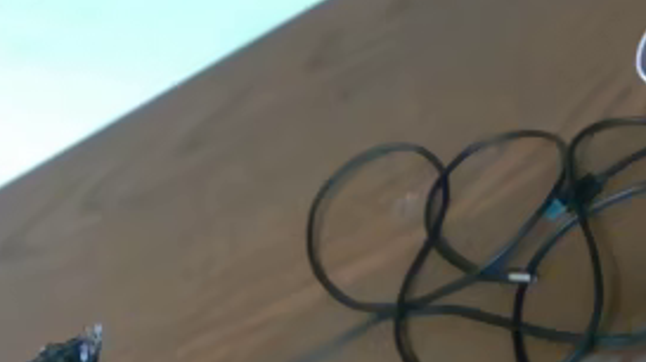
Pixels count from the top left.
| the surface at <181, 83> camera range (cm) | 79.8 |
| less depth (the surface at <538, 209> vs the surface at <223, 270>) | surface at <538, 209> |
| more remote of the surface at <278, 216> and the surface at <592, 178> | surface at <278, 216> |
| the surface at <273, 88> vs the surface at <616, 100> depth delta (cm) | 20.7 |
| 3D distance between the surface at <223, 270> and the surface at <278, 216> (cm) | 5.6 |
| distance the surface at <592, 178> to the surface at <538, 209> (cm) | 4.1 |
